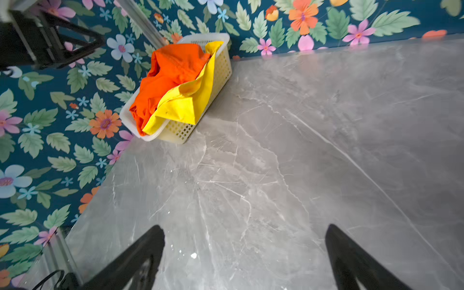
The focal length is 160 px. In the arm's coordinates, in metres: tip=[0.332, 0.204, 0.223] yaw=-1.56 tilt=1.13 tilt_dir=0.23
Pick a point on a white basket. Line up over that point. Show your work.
White basket: at (174, 131)
Spot straight below the gripper: (299, 250)
Offset right in the picture ≈ -0.256 m
Offset up in the picture ≈ 0.252 m
Picture right, in the arm's axes = (cos(yaw), sin(yaw)) = (cos(-1.56), sin(-1.56)) = (0.011, -1.000)
Picture up, in the arm's axes = (-sin(yaw), cos(yaw)) = (1.000, 0.011)
Move = offset right × picture right + offset up × picture up = -0.256 × (0.011, -1.000) + 0.252 × (1.000, 0.011) = (0.249, 0.259) m
New position = tip + move = (0.332, 0.204) + (0.249, 0.259) = (0.581, 0.463) m
Length of the move = √(0.249² + 0.259²) = 0.359 m
Lined up before the move (within 0.02 m)? 0.359 ≥ 0.02, so no
